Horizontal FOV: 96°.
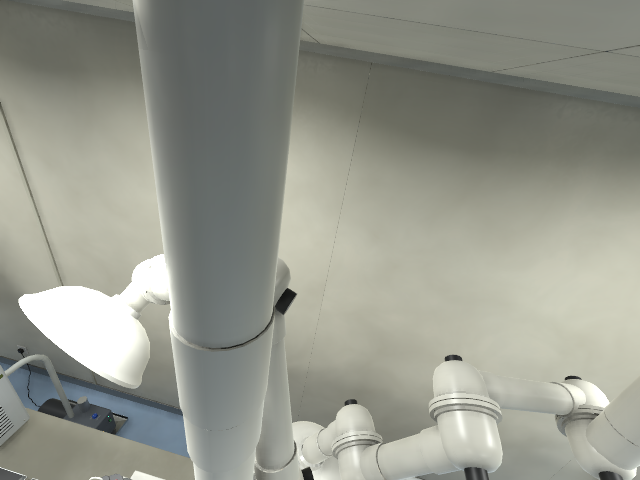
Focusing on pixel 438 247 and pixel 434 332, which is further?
pixel 434 332

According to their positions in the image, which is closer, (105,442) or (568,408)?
(568,408)

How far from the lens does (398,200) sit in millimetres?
1329

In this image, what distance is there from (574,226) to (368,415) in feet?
3.88

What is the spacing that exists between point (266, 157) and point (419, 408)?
2.24m

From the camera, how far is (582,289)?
136.3cm

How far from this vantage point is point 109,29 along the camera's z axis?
122.2 cm

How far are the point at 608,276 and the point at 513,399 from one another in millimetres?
1069

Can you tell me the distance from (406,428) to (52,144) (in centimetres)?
282.1

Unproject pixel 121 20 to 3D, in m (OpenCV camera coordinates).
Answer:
(-0.827, -0.915, 1.198)

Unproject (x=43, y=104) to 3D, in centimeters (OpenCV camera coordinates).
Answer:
(-138.0, -67.6, 143.4)

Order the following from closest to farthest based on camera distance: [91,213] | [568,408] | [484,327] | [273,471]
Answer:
1. [273,471]
2. [568,408]
3. [484,327]
4. [91,213]

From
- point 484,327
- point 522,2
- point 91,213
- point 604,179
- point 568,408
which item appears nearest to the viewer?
point 522,2

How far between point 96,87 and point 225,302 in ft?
5.46

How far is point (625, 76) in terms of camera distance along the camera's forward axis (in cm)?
69.2

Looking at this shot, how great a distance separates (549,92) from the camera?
104.9 cm

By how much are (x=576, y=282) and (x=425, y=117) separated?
1064mm

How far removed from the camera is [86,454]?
1.51 m

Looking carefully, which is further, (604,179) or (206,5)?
(604,179)

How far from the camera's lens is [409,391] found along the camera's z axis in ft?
6.20

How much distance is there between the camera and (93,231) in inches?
69.15

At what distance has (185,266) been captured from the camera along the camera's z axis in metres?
0.22

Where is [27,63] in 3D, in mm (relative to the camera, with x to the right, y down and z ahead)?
(-1378, -832, 1354)
